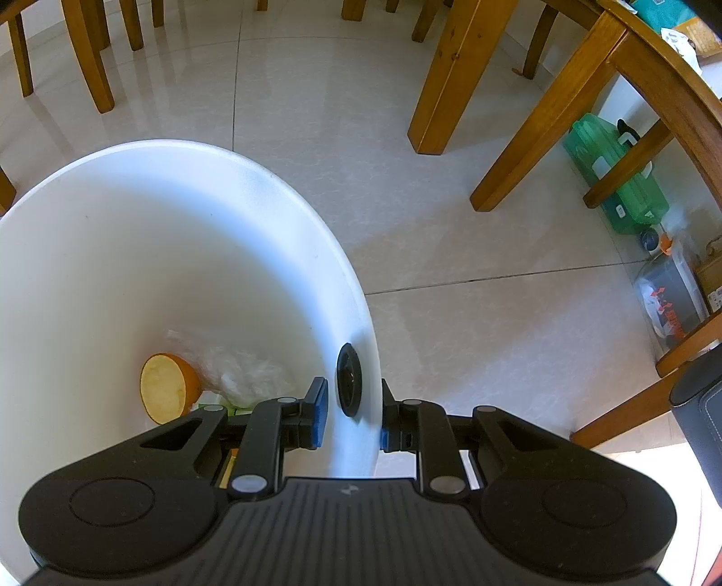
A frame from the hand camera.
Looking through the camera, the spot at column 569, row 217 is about 56.8 centimeters away.
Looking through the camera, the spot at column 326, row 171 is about 49.0 centimeters away.
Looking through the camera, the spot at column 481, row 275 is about 46.8 centimeters away.
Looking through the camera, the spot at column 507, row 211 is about 53.1 centimeters away.
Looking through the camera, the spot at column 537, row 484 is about 5.0 centimeters away.
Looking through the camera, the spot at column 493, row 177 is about 45.4 centimeters away.
